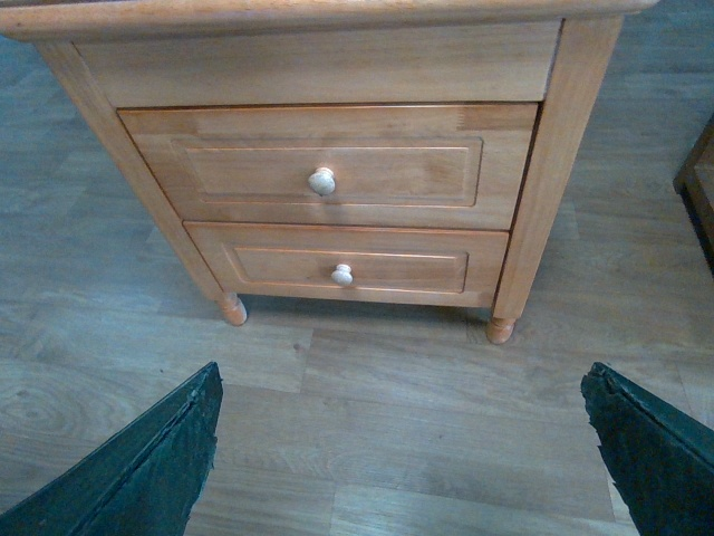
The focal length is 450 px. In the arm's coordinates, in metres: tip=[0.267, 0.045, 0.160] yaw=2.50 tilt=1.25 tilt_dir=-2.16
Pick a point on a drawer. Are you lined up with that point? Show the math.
Drawer: at (325, 168)
Going straight down, the gripper lands: below the picture
Gap right in the picture ≈ -0.063 m
Gap up in the picture ≈ 0.302 m
Picture right, in the arm's axes = (cos(yaw), sin(yaw)) = (cos(2.50), sin(2.50)) = (-0.801, 0.598)
Picture up, in the arm's axes = (-sin(yaw), cos(yaw)) = (-0.598, -0.801)
Move = gap right × picture right + gap up × picture up = -0.063 × (-0.801, 0.598) + 0.302 × (-0.598, -0.801) = (-0.130, -0.280) m
Goal = tip + move = (0.267, 0.045) + (-0.130, -0.280) = (0.137, -0.235) m
Distance to move = √((-0.130)² + (-0.280)²) = 0.309 m
Lined up (within 0.02 m)? 0.309 ≥ 0.02, so no
